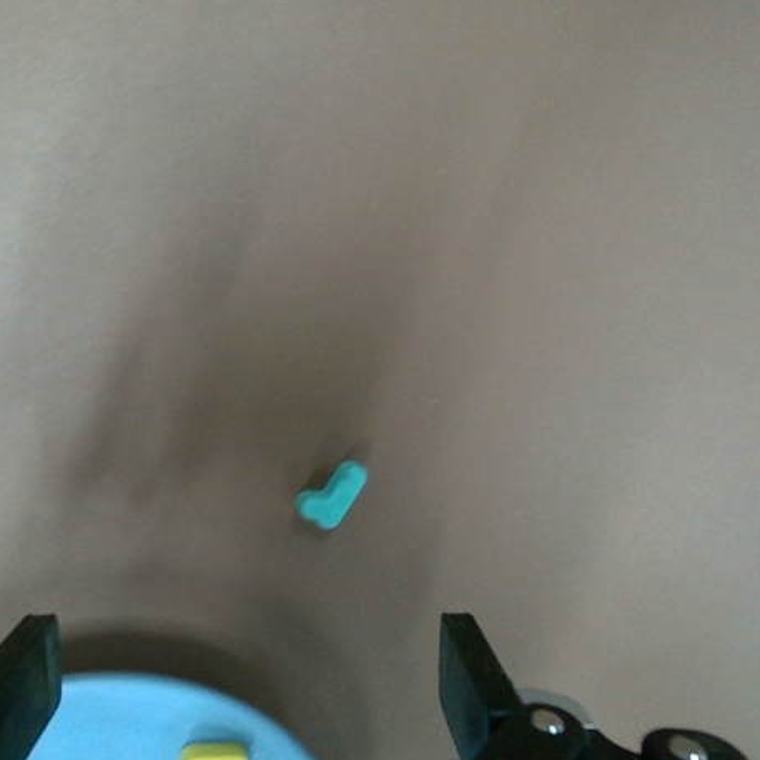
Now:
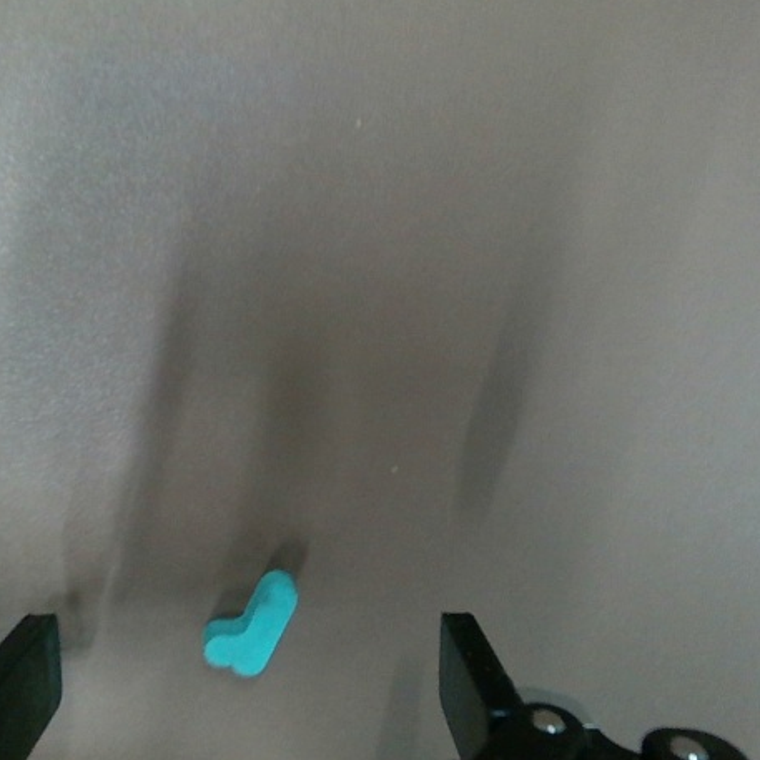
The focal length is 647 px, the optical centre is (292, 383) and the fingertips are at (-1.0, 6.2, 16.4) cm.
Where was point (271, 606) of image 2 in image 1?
[348, 481]
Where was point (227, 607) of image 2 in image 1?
[315, 482]
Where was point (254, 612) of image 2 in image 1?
[335, 485]
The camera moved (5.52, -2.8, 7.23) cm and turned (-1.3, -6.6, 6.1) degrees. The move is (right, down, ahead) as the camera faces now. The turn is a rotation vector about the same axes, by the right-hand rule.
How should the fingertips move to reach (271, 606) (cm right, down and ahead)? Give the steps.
In image 1: (348, 481)
Lens distortion: small
Without the rotation = (348, 481) rotated by (1.3, 6.6, -6.1) degrees = (433, 457)
Disparity in x = 433 - 271 = 162 px
Pixels from centre = 433 - 292 = 141 px
Depth = (focal length × move right - pixels from centre × move ahead) / disparity = (647 × 5.52 - 141 × 7.23) / 162 = (3571.44 - 1019.43) / 162 = 2552.01 / 162 = 15.8 cm
Right of the camera = (x - centre x) × depth / focal length = (271 - 292) × 15.8 / 647 = -0.5 cm
Down from the camera = (y - centre y) × depth / focal length = (606 - 383) × 15.8 / 647 = 5.4 cm
Offset = (right, down, depth) - fingertips = (-0.5, 5.4, 15.8) - (-1.0, 6.2, 16.4) = (0.5, -0.8, -0.6) cm
Between the fingers? yes
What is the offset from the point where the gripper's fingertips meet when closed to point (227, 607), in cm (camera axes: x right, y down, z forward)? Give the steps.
In image 1: (315, 482)
Lens distortion: small
Without the rotation = (315, 482) rotated by (1.3, 6.6, -6.1) degrees = (400, 461)
Disparity in x = 400 - 227 = 173 px
Pixels from centre = 400 - 292 = 108 px
Depth = (focal length × move right - pixels from centre × move ahead) / disparity = (647 × 5.52 - 108 × 7.23) / 173 = (3571.44 - 780.84) / 173 = 2790.6 / 173 = 16.1 cm
Right of the camera = (x - centre x) × depth / focal length = (227 - 292) × 16.1 / 647 = -1.6 cm
Down from the camera = (y - centre y) × depth / focal length = (607 - 383) × 16.1 / 647 = 5.6 cm
Offset = (right, down, depth) - fingertips = (-1.6, 5.6, 16.1) - (-1.0, 6.2, 16.4) = (-0.6, -0.6, -0.3) cm
Between the fingers? yes
